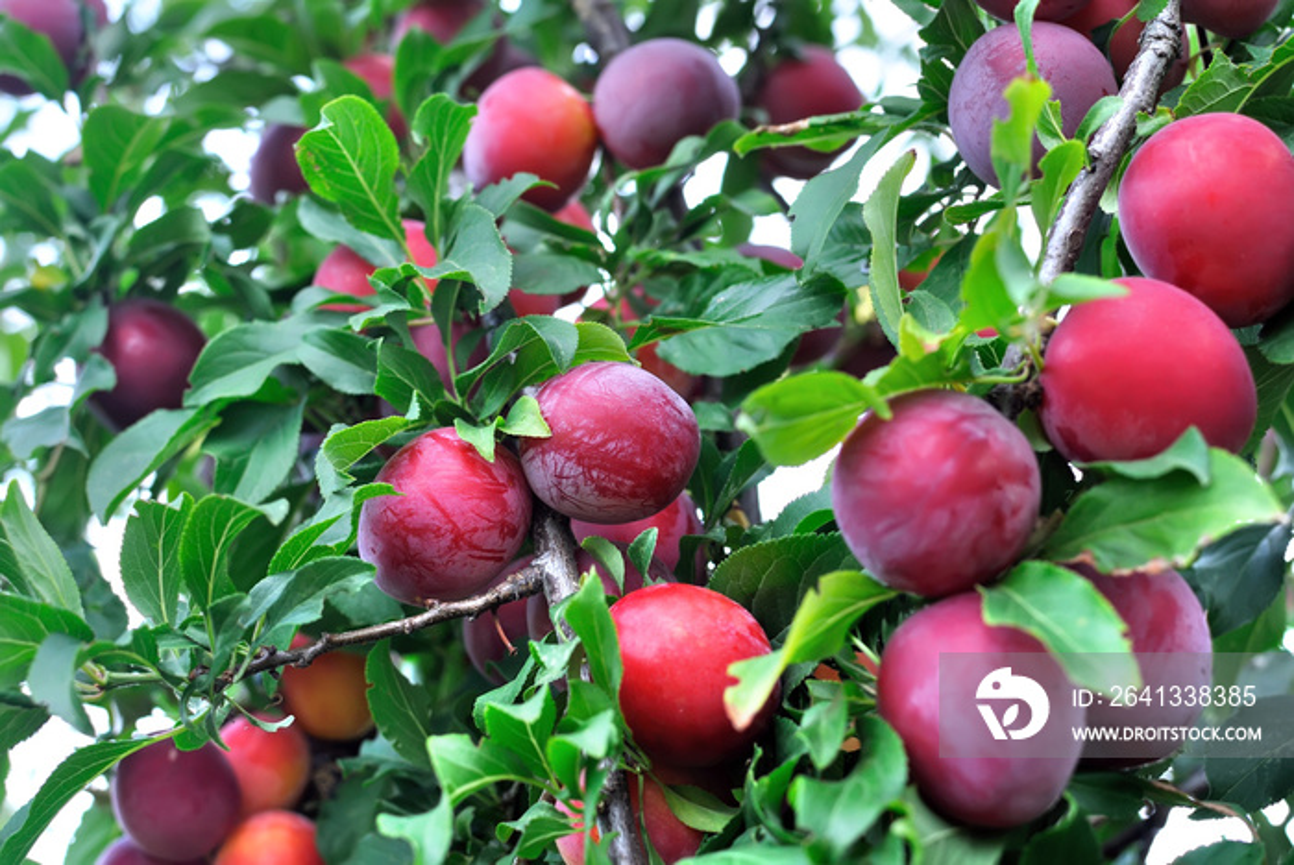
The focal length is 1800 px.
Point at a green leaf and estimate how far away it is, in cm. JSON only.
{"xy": [1161, 516], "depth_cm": 38.4}
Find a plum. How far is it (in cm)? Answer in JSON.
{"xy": [1143, 381], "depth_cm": 39.6}
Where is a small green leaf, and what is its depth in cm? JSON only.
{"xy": [1065, 623], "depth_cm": 36.8}
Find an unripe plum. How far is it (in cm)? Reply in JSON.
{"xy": [921, 716], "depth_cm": 38.8}
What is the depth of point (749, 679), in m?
0.39
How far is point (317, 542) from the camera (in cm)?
48.1
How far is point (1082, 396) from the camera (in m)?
0.40
